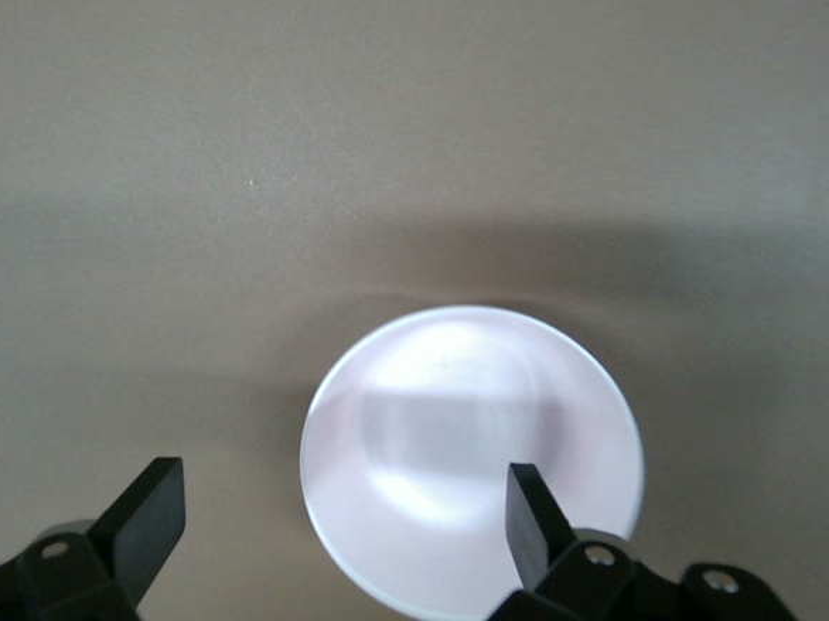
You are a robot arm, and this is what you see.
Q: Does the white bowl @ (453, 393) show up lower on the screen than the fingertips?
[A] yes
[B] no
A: B
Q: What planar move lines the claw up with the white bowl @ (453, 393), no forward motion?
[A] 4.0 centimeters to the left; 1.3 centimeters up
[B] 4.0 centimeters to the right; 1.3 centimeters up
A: B
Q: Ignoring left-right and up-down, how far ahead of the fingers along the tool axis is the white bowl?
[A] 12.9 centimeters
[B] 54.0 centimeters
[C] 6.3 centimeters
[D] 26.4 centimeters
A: C
